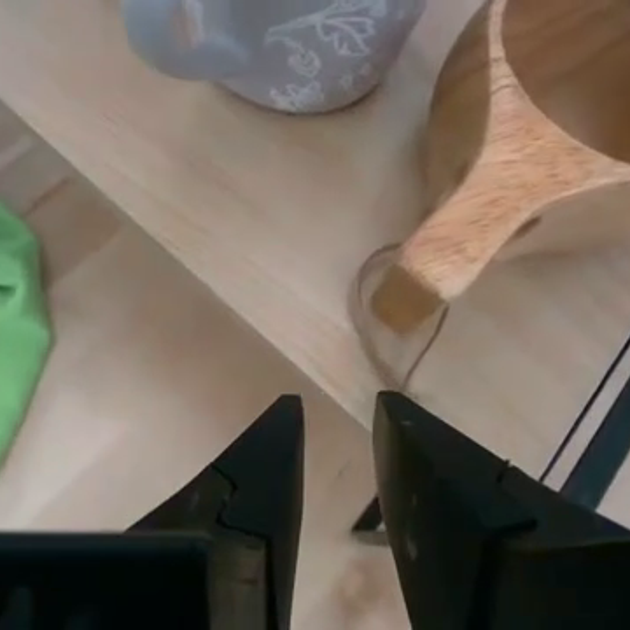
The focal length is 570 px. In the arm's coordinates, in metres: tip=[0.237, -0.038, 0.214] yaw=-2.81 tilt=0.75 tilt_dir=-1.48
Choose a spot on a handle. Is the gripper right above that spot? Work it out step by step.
Handle: pixel (210, 60)
Where the gripper would land: (204, 502)
Gap right in the picture ≈ -0.023 m
Gap up in the picture ≈ 0.127 m
Picture right, in the arm's axes = (cos(yaw), sin(yaw)) = (cos(-2.81), sin(-2.81)) = (-0.946, -0.326)
Picture up, in the arm's axes = (-sin(yaw), cos(yaw)) = (0.326, -0.946)
Move = gap right × picture right + gap up × picture up = -0.023 × (-0.946, -0.326) + 0.127 × (0.326, -0.946) = (0.063, -0.113) m
Target = tip + move = (0.237, -0.038) + (0.063, -0.113) = (0.300, -0.151) m
Distance to move = √(0.063² + (-0.113)²) = 0.129 m
Lined up (within 0.02 m)? 0.129 ≥ 0.02, so no
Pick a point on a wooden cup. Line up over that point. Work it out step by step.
Wooden cup: pixel (585, 102)
Where the gripper would land: (204, 502)
Gap right in the picture ≈ 0.124 m
Gap up in the picture ≈ 0.140 m
Picture right, in the arm's axes = (cos(yaw), sin(yaw)) = (cos(-2.81), sin(-2.81)) = (-0.946, -0.326)
Picture up, in the arm's axes = (-sin(yaw), cos(yaw)) = (0.326, -0.946)
Move = gap right × picture right + gap up × picture up = 0.124 × (-0.946, -0.326) + 0.140 × (0.326, -0.946) = (-0.072, -0.173) m
Target = tip + move = (0.237, -0.038) + (-0.072, -0.173) = (0.165, -0.211) m
Distance to move = √((-0.072)² + (-0.173)²) = 0.187 m
Lined up to begin with (within 0.02 m)? 0.187 ≥ 0.02, so no
